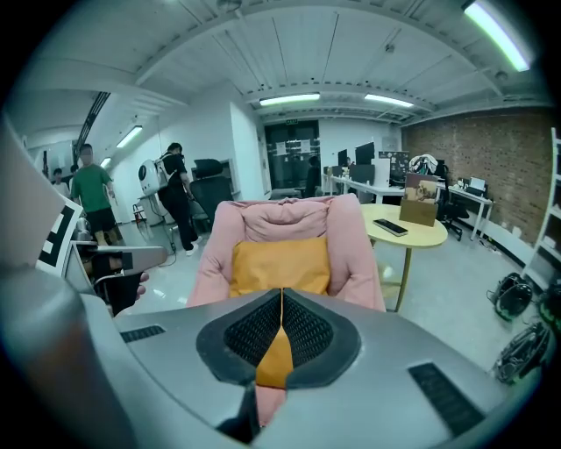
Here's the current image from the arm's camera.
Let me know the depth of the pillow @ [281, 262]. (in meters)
About 0.44 m.
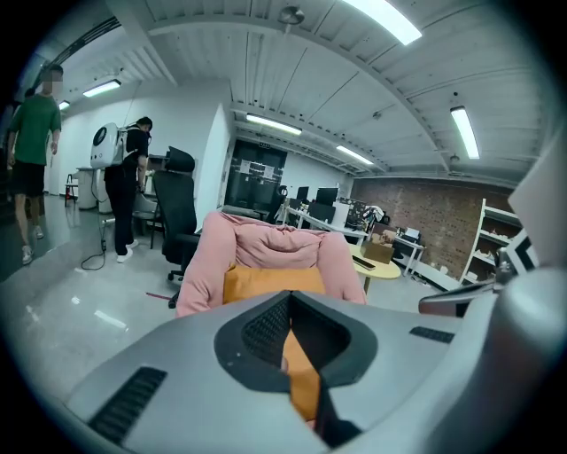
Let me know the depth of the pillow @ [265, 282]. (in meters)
About 0.40 m.
